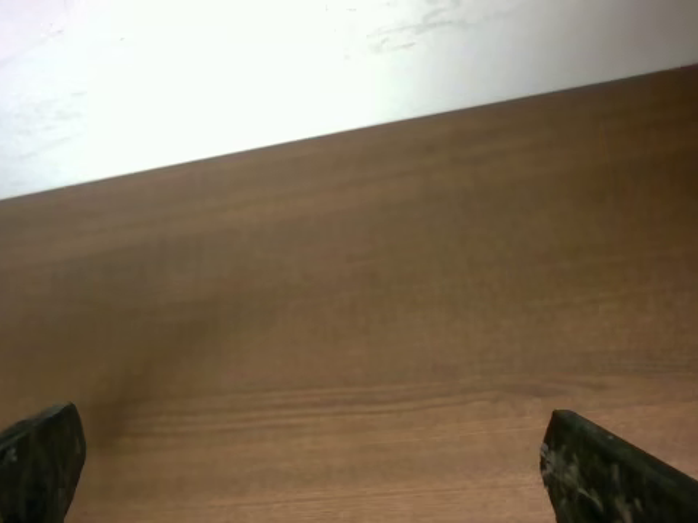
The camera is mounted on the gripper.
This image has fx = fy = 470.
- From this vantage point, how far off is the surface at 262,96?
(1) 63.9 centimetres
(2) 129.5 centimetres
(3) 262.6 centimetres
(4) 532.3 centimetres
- 1
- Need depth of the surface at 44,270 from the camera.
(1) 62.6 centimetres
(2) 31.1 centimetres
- 1
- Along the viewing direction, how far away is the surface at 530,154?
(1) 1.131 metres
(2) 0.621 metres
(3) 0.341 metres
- 2
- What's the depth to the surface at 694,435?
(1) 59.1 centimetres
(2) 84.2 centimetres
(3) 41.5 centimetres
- 3
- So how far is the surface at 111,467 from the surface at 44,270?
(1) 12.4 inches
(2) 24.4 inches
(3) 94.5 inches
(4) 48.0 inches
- 1
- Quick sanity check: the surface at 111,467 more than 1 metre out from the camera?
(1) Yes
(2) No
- 2
